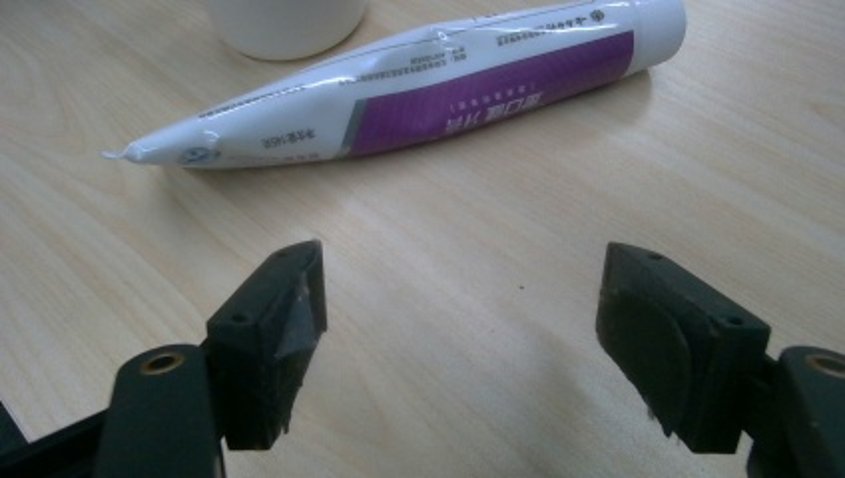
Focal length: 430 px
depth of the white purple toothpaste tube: 14.7 cm
